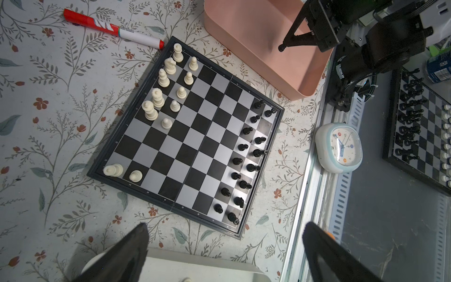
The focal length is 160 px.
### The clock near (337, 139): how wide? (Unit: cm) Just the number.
10.2

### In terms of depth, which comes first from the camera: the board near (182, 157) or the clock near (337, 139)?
board

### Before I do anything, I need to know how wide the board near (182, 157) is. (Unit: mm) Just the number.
246

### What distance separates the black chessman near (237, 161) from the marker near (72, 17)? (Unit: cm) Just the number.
33.5

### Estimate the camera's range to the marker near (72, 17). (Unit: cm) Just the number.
24.6

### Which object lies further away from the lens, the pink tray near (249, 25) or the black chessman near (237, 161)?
pink tray

